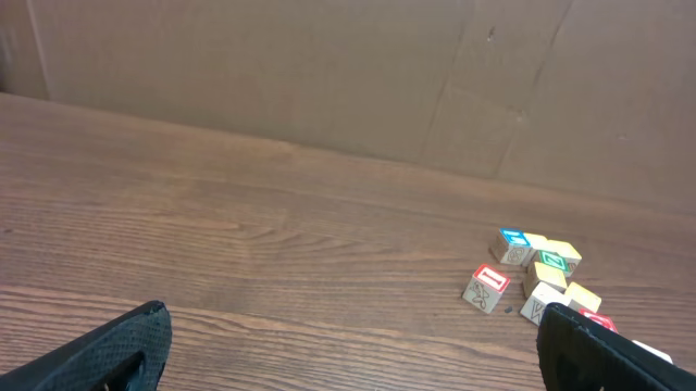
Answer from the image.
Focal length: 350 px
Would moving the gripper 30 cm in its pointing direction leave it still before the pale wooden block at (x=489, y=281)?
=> no
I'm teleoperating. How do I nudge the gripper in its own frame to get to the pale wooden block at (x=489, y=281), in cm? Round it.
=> Move 14 cm to the right, 15 cm down and 20 cm forward.
